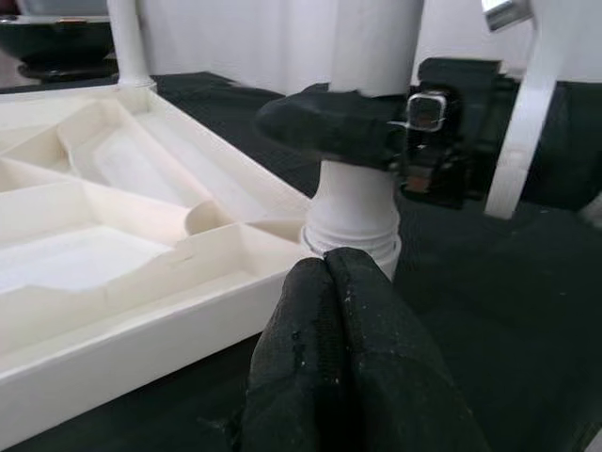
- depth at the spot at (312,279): 0.078 meters
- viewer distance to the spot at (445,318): 0.199 meters
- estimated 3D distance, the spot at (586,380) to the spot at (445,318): 0.062 meters
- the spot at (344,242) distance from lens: 0.148 meters
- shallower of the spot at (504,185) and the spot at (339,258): the spot at (339,258)
